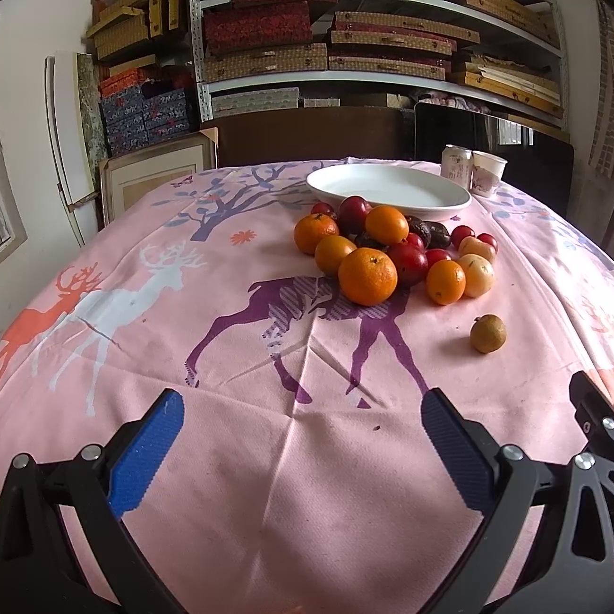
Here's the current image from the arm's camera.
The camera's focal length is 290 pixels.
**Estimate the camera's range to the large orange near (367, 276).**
21.1 centimetres

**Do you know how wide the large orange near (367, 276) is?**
4.5 centimetres

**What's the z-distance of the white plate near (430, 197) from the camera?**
43.2 centimetres

